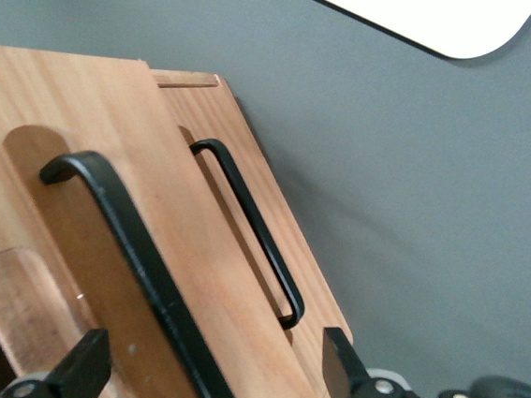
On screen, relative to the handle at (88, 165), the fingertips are lower.
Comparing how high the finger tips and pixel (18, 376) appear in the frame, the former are higher.
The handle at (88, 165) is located 8.6 centimeters from the end effector's fingertips.
